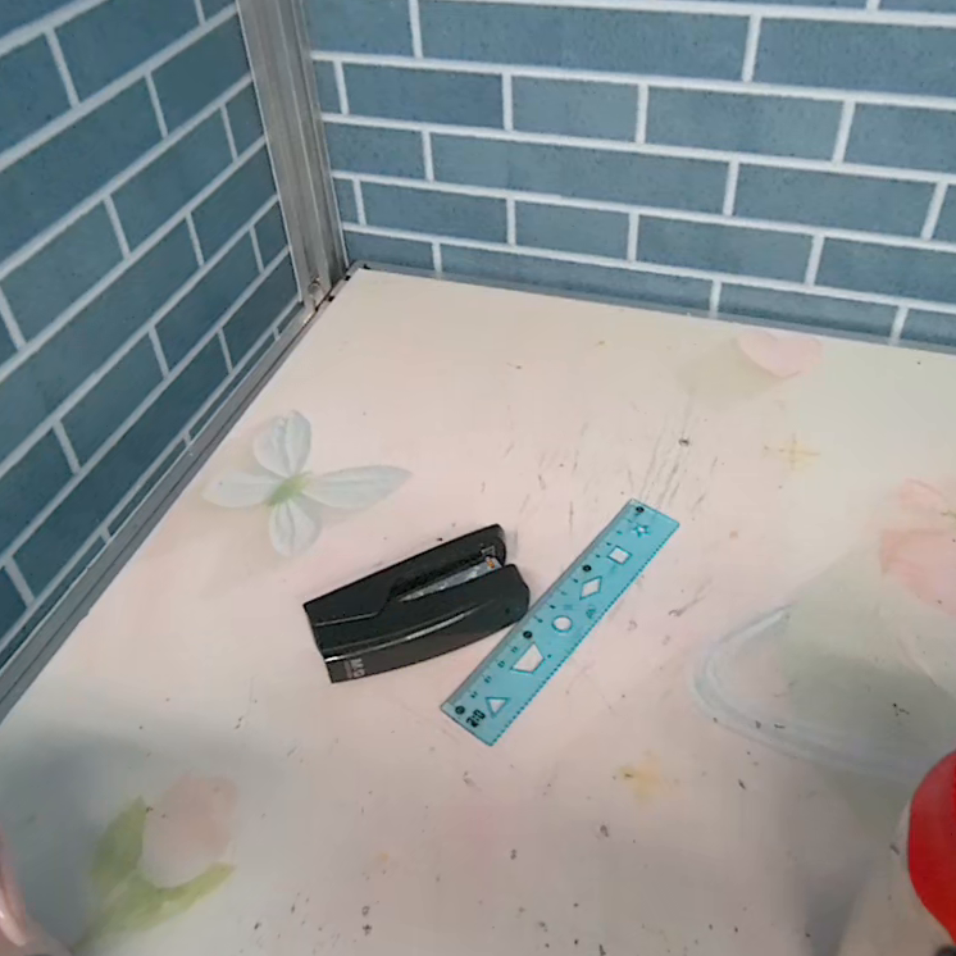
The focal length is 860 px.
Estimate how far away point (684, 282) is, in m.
0.601
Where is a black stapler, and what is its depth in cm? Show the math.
Location: (445, 599)
Endpoints: (318, 648), (517, 569)
Apparent size = sqrt((517 - 318)**2 + (648 - 569)**2) = 214 px
Real size ~ 9.6 cm
Distance = focal length * real size / apparent size = 860 * 9.6 / 214 = 38.6 cm
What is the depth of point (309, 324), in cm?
61.5
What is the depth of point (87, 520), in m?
0.527
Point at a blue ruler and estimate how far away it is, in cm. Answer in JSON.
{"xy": [564, 615], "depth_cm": 41.7}
